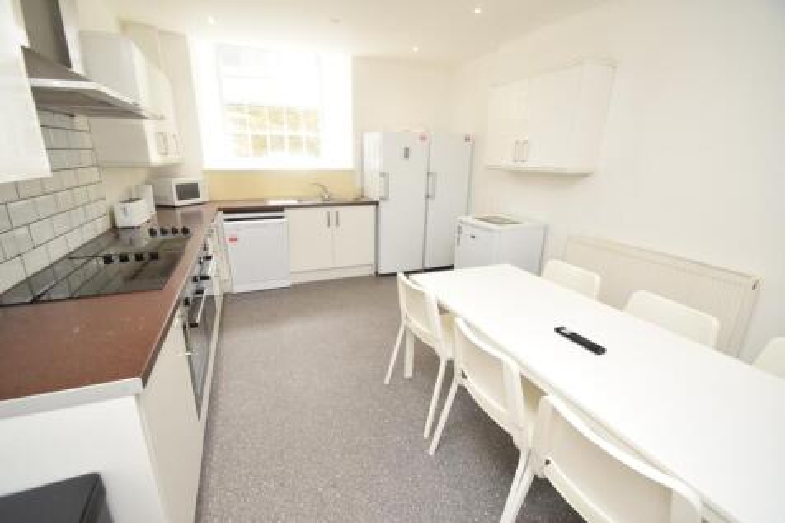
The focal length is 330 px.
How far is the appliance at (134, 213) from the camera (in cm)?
235.3
